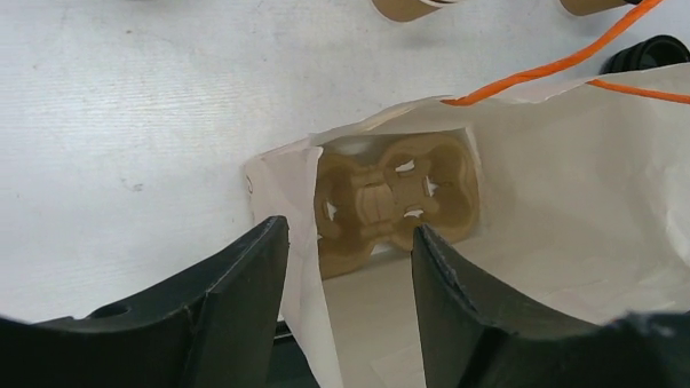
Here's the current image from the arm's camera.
Where's the cream paper bag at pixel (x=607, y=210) relative to the claw, left or right? Right
Along the tool's pointing axis, how far past the tip is the cream paper bag? Approx. 89 mm
